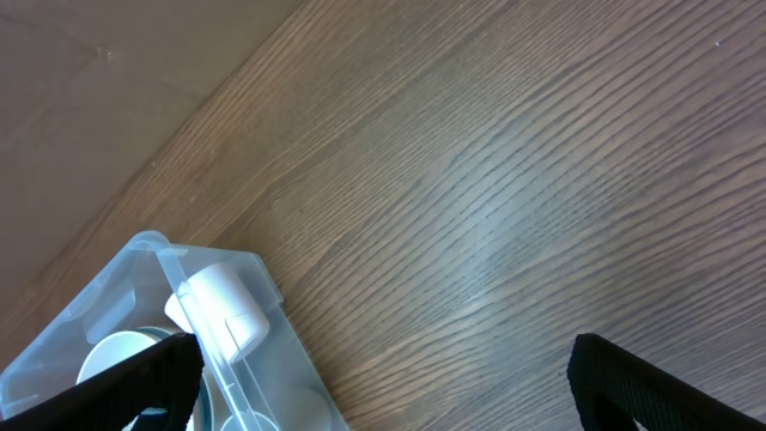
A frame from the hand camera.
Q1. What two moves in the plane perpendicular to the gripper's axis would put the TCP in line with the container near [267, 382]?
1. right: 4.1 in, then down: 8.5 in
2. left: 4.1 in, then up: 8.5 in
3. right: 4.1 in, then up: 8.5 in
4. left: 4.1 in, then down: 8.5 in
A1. 4

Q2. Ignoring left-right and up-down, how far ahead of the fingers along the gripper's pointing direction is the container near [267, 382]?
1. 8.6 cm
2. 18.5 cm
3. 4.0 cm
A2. 2

